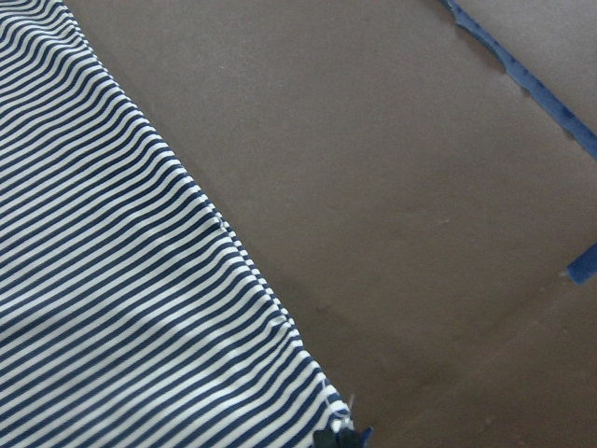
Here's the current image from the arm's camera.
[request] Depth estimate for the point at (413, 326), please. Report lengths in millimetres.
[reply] 203 millimetres
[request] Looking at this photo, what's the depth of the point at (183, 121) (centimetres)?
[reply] 24.2 centimetres
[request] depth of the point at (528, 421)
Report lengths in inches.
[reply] 7.4 inches
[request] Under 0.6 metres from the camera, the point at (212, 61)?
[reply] Yes
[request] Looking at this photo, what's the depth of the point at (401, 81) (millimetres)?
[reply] 242 millimetres
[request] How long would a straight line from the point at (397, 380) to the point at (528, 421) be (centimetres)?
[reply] 5.8 centimetres
